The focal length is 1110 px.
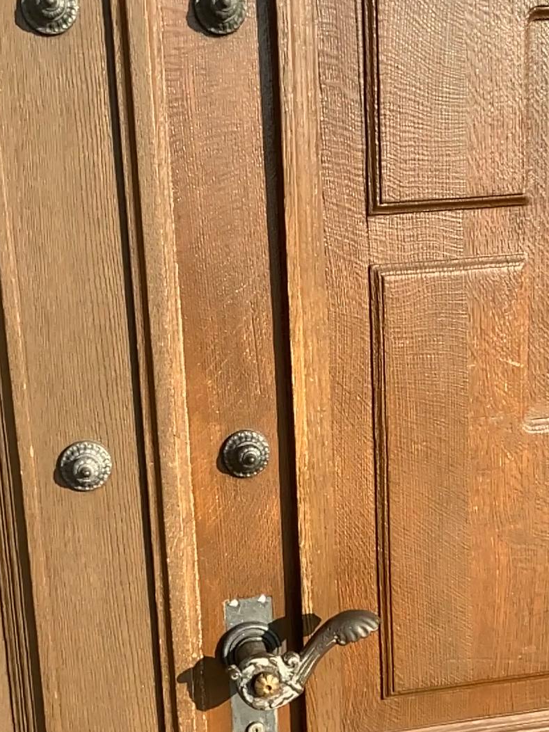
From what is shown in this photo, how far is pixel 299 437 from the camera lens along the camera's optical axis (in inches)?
54.8

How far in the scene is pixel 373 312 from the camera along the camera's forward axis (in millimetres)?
1396

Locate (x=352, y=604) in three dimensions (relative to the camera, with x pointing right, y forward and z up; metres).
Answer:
(0.10, 1.46, -0.32)

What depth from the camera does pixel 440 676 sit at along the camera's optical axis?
4.90ft

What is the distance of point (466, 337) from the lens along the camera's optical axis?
142 cm

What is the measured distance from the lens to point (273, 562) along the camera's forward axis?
4.63 ft

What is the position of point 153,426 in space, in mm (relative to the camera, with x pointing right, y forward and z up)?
(-146, 1342, -74)

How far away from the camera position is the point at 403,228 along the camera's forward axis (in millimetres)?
1382

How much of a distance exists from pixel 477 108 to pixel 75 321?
0.55 meters

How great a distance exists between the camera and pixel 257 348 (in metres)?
1.36

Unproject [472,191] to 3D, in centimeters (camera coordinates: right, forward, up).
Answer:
(24, 139, 21)

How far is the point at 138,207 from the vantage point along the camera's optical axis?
1287mm

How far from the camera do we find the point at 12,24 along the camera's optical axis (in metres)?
1.24
